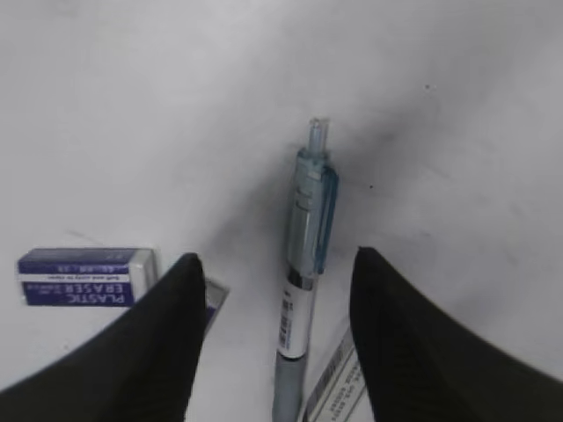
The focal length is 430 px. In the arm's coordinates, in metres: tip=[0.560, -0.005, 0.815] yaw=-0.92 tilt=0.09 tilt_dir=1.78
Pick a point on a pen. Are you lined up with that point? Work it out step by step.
Pen: at (303, 229)
Going straight down, the gripper lands at: (285, 229)
Error right in the image: about 0.007 m
Error up in the image: about 0.001 m
Image right, in the arm's axes = (cos(yaw), sin(yaw)) = (cos(-0.92), sin(-0.92)) = (0.606, -0.796)
Image up, in the arm's axes = (-sin(yaw), cos(yaw)) = (0.796, 0.606)
Move = error right * image right + error up * image up = 0.007 * (0.606, -0.796) + 0.001 * (0.796, 0.606) = (0.005, -0.005) m
Goal = tip + move = (0.560, -0.005) + (0.005, -0.005) = (0.565, -0.010) m
Distance to move = sqrt(0.005^2 + (-0.005)^2) = 0.007 m
Lined up (within 0.02 m)? 0.007 < 0.02, so yes
